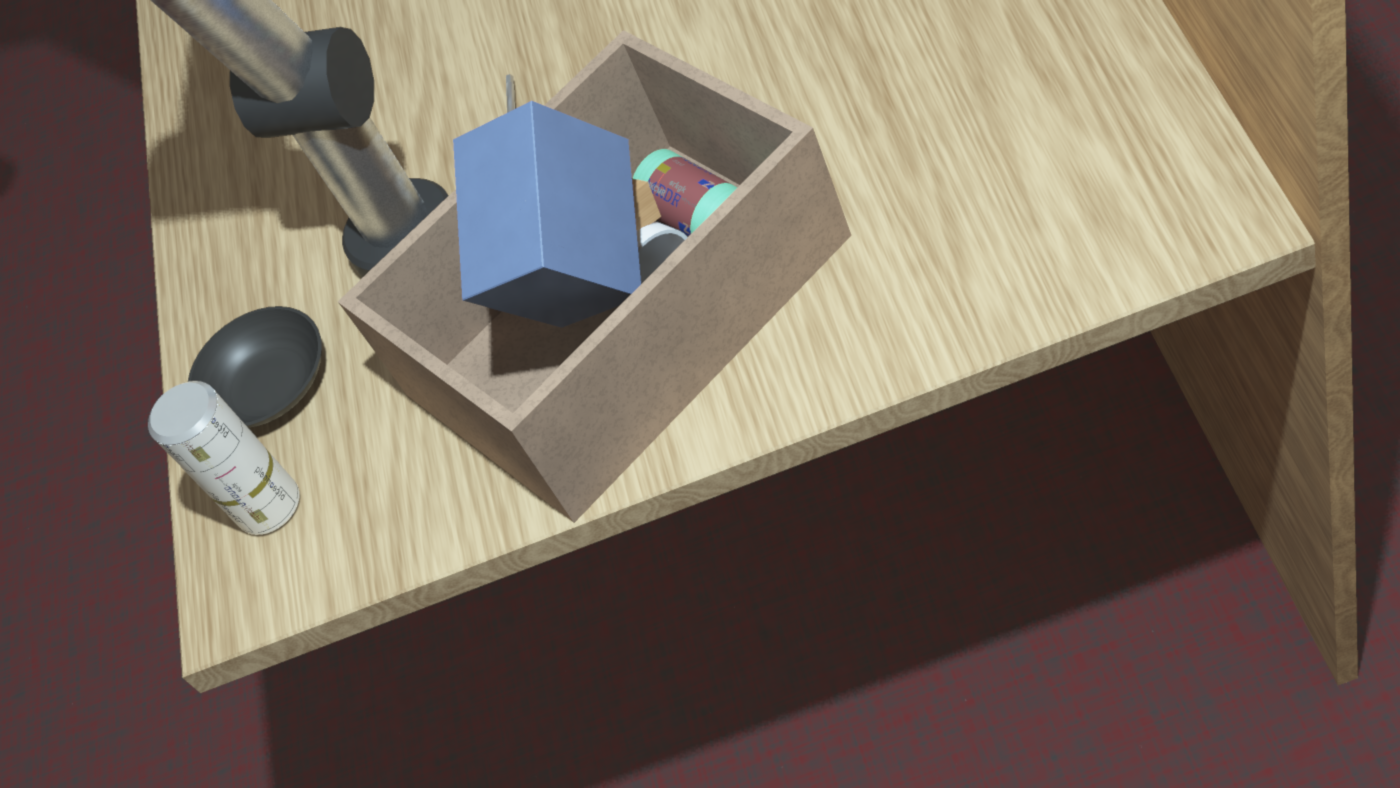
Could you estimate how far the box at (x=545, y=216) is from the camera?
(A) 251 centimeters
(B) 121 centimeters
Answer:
(B) 121 centimeters
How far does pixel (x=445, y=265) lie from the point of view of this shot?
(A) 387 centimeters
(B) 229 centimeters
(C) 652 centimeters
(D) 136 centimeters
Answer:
(D) 136 centimeters
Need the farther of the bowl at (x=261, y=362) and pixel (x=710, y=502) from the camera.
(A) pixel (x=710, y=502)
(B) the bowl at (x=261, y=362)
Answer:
(A) pixel (x=710, y=502)
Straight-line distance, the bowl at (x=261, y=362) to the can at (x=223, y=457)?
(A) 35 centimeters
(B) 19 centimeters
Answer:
(B) 19 centimeters
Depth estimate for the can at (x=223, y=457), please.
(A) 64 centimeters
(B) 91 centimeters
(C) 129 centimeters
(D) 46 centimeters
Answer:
(C) 129 centimeters
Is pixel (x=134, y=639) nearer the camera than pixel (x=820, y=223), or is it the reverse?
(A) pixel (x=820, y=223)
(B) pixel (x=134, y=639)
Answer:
(A) pixel (x=820, y=223)
